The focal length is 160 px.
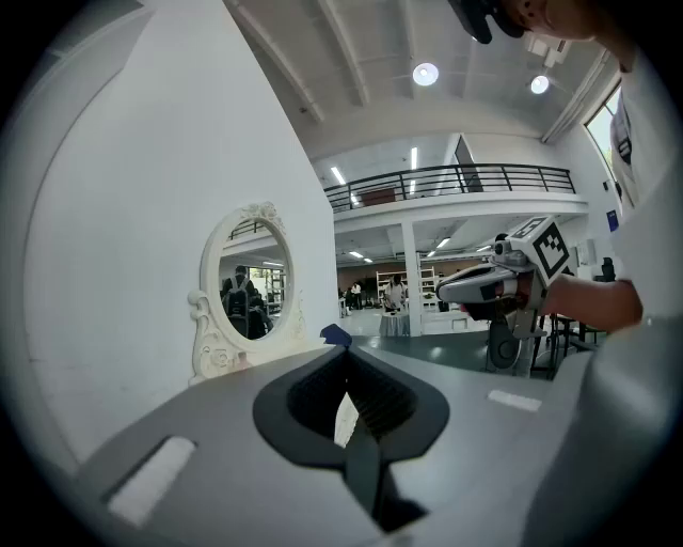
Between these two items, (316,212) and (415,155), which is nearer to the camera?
(316,212)

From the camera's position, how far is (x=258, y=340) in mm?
656

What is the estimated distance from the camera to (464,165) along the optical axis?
2724mm

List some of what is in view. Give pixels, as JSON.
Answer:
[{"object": "oval mirror", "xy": [247, 291]}]

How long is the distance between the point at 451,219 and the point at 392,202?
4.387 feet

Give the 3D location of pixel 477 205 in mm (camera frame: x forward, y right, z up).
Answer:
(2574, 2721, 1349)

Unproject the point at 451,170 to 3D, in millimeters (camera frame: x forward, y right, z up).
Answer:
(2966, 2529, 2371)

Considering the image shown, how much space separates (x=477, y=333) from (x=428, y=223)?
258.4 centimetres

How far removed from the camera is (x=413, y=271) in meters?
2.982

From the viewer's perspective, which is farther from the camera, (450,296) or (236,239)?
(236,239)

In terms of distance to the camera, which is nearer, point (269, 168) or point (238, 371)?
point (238, 371)

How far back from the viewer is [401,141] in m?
3.480

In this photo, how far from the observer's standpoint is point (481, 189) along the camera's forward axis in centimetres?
280.6

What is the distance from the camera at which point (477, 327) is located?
3.181m

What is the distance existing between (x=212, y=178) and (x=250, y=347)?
690 mm

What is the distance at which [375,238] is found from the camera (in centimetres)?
426.0

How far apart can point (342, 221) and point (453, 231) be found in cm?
292.9

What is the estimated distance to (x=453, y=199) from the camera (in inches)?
105.75
